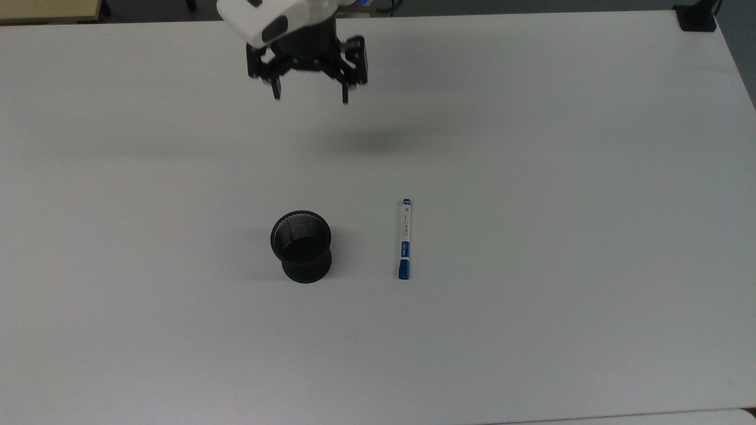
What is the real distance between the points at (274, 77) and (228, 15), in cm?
15.2
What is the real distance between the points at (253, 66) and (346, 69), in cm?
11.9
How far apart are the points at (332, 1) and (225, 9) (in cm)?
10.9
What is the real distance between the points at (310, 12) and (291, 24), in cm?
2.3
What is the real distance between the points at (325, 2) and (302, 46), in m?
0.065
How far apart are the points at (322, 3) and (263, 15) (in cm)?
6.3
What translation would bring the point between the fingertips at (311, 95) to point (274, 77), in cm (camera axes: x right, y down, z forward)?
-4.1, -1.2, -5.0
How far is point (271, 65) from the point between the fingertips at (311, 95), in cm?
6.9
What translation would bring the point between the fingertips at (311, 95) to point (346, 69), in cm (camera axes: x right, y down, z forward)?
5.1, -2.6, -4.0
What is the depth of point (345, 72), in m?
0.685
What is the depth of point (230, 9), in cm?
52.6
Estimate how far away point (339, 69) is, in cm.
66.5
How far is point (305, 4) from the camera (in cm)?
52.7
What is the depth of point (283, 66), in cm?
64.9
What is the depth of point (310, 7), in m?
0.534
